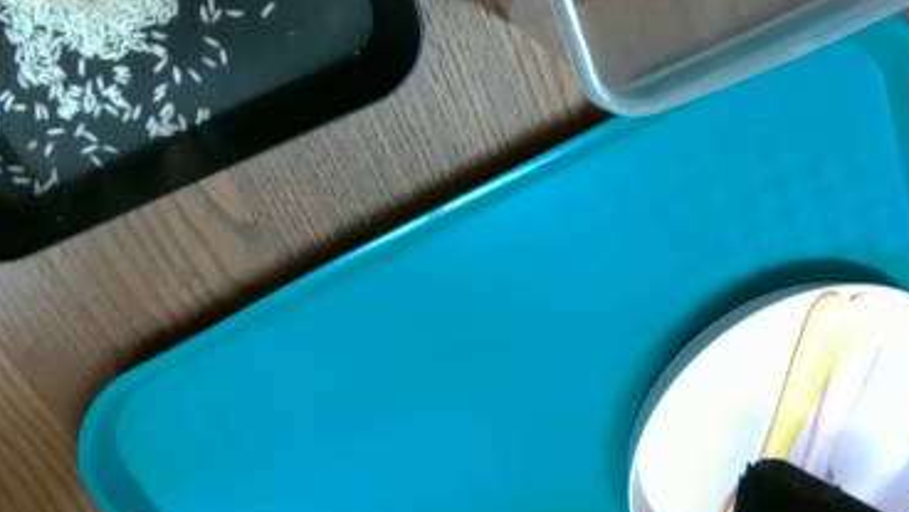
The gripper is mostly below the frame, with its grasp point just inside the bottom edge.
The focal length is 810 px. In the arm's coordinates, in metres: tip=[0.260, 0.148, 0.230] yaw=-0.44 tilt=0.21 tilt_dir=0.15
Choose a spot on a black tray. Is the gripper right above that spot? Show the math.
Black tray: pixel (295, 90)
Where the gripper would land: (251, 91)
Error right in the image ~ 0.017 m
Error up in the image ~ 0.000 m
Image right, in the arm's axes = (cos(yaw), sin(yaw)) = (cos(-0.44), sin(-0.44)) = (0.905, -0.426)
Image up, in the arm's axes = (-sin(yaw), cos(yaw)) = (0.426, 0.905)
Move = error right * image right + error up * image up = 0.017 * (0.905, -0.426) + 0.000 * (0.426, 0.905) = (0.015, -0.007) m
New position = tip + move = (0.260, 0.148) + (0.015, -0.007) = (0.275, 0.141) m
Distance to move = sqrt(0.015**2 + (-0.007)**2) = 0.017 m
Lined up (within 0.02 m)? 0.017 < 0.02, so yes
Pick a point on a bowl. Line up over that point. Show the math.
Bowl: pixel (707, 409)
Where the gripper would land: (251, 91)
Error right in the image ~ 0.222 m
Error up in the image ~ -0.164 m
Image right, in the arm's axes = (cos(yaw), sin(yaw)) = (cos(-0.44), sin(-0.44)) = (0.905, -0.426)
Image up, in the arm's axes = (-sin(yaw), cos(yaw)) = (0.426, 0.905)
Move = error right * image right + error up * image up = 0.222 * (0.905, -0.426) + (-0.164) * (0.426, 0.905) = (0.131, -0.243) m
New position = tip + move = (0.260, 0.148) + (0.131, -0.243) = (0.391, -0.095) m
Distance to move = sqrt(0.131**2 + (-0.243)**2) = 0.276 m
Lined up already (within 0.02 m)? 0.276 >= 0.02, so no
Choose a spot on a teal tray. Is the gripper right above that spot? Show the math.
Teal tray: pixel (356, 461)
Where the gripper would land: (251, 91)
Error right in the image ~ 0.045 m
Error up in the image ~ -0.179 m
Image right, in the arm's axes = (cos(yaw), sin(yaw)) = (cos(-0.44), sin(-0.44)) = (0.905, -0.426)
Image up, in the arm's axes = (-sin(yaw), cos(yaw)) = (0.426, 0.905)
Move = error right * image right + error up * image up = 0.045 * (0.905, -0.426) + (-0.179) * (0.426, 0.905) = (-0.036, -0.181) m
New position = tip + move = (0.260, 0.148) + (-0.036, -0.181) = (0.224, -0.033) m
Distance to move = sqrt((-0.036)**2 + (-0.181)**2) = 0.185 m
Lined up (within 0.02 m)? 0.185 >= 0.02, so no
